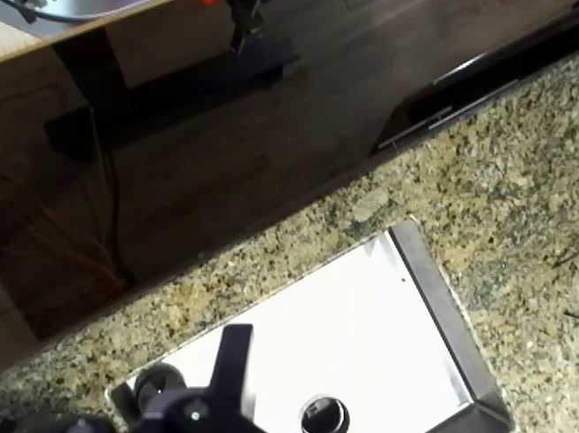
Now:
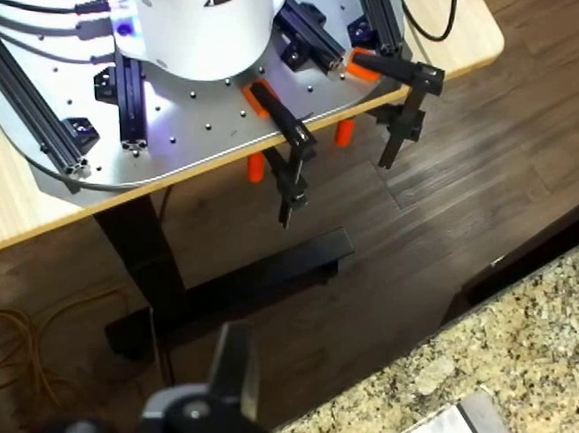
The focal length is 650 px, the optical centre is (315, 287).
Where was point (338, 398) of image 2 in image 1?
[282, 223]
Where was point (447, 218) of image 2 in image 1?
[396, 25]
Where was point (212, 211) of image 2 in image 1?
hidden
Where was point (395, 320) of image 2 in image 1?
[336, 130]
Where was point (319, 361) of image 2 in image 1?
[260, 168]
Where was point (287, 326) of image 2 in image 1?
[230, 131]
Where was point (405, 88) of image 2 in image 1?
out of view
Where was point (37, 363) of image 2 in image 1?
out of view
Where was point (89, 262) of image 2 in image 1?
hidden
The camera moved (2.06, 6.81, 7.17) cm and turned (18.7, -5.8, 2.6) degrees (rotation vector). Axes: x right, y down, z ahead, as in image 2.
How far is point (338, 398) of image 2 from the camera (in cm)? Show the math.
In image 1: (282, 223)
Lens distortion: small
Corrected for the turn = (282, 223) rotated by (-18.7, 5.8, -2.6) degrees = (350, 438)
Shift in y = 438 − 398 = 40 px
Pixels from centre = 438 − 287 = 151 px
Depth = (focal length × move down − pixels from centre × move ahead) ÷ shift = (650 × 6.81 − 151 × 7.17) ÷ 40 = (4426.5 − 1082.67) ÷ 40 = 3343.83 ÷ 40 = 83.6 cm
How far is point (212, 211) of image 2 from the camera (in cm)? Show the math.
In image 1: hidden, so can't triangulate
Depth ≈ 173.0 cm
